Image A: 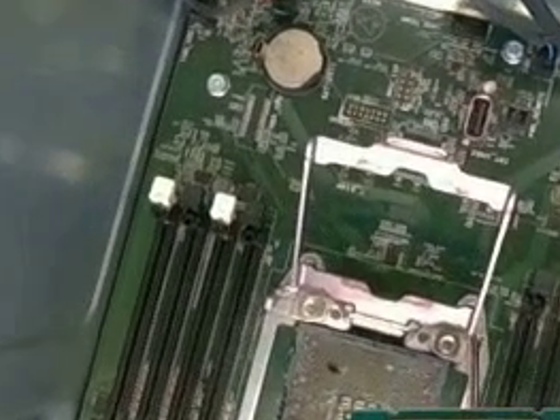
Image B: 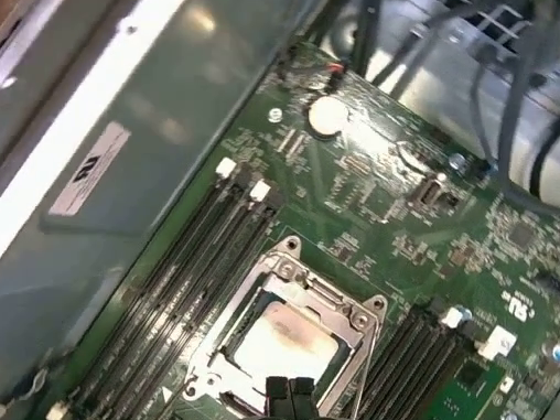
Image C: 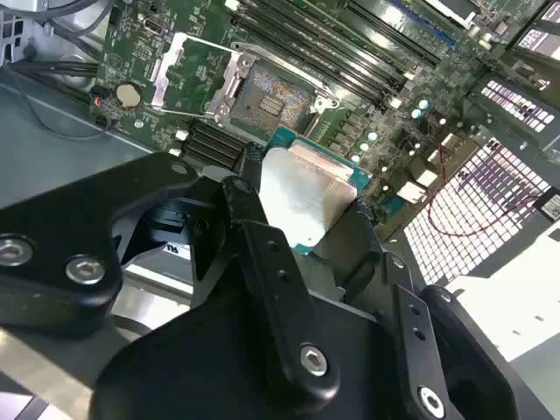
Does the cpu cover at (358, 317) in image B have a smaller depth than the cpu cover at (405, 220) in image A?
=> Yep.
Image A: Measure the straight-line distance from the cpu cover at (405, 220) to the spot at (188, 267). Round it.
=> 3 inches.
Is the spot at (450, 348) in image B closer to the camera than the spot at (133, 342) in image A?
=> Yep.
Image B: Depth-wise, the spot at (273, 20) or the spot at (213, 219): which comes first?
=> The spot at (273, 20).
